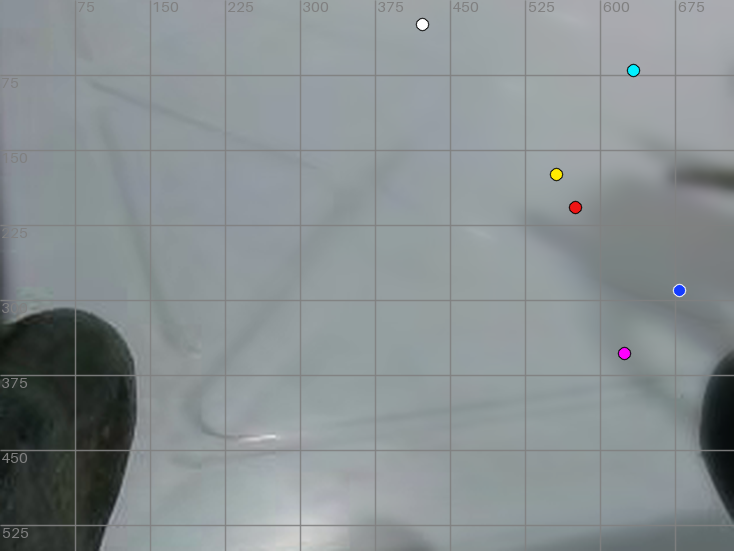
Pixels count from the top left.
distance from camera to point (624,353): 23.4 cm.
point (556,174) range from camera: 31.4 cm.
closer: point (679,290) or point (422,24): Point (679,290).
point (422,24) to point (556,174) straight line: 15.2 cm.
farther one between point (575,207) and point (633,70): Point (633,70).
